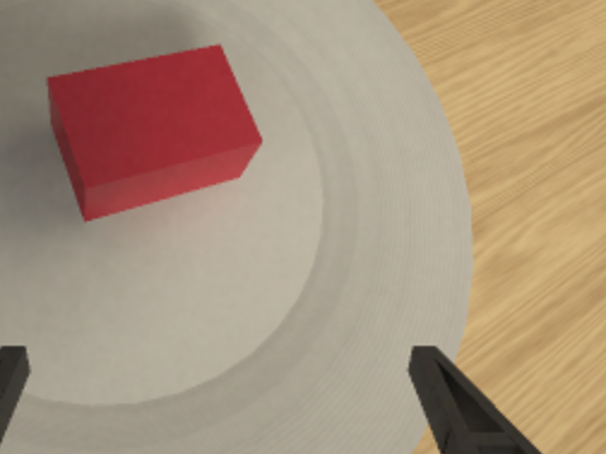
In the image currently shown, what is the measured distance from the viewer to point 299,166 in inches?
8.37

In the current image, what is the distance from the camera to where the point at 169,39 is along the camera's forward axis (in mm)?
210

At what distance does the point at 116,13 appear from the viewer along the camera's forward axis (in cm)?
20.6

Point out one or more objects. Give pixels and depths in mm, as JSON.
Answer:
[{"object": "block", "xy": [150, 128], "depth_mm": 165}]

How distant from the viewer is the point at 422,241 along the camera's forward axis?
0.211 metres

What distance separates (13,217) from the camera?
0.558 ft

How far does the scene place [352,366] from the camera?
0.616ft

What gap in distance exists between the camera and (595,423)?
0.227 m

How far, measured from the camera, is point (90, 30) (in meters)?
0.200
